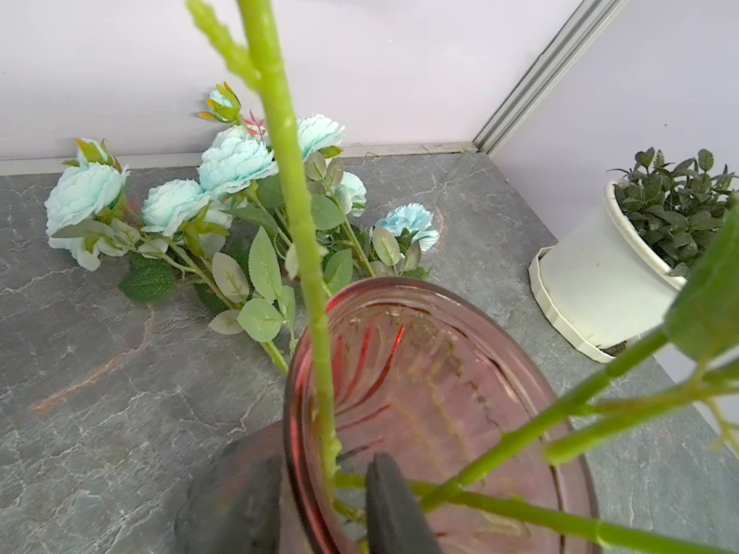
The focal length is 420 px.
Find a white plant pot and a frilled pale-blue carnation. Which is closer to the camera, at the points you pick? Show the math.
White plant pot: at (607, 288), depth ≈ 46.2 cm
Frilled pale-blue carnation: at (175, 200), depth ≈ 33.3 cm
Compare the depths: 33.3 < 46.2
Answer: frilled pale-blue carnation
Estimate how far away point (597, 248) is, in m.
0.465
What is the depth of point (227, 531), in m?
0.068
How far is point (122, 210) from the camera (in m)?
0.331
